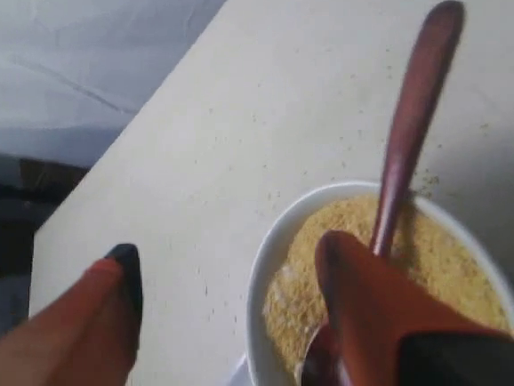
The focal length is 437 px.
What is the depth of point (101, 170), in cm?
57.7
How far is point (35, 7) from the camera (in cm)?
51.6
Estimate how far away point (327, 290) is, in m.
0.116
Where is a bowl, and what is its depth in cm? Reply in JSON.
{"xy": [267, 262], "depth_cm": 21.2}
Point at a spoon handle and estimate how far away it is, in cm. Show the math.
Pixel: (411, 110)
Opposite edges: (392, 120), (427, 131)
Span in the image = √((427 - 392)² + (131 - 120)²) = 37 px
Real span ≈ 1.2 cm
Depth = focal length × real span / span in the image = 437 × 1.2 / 37 = 14.2 cm
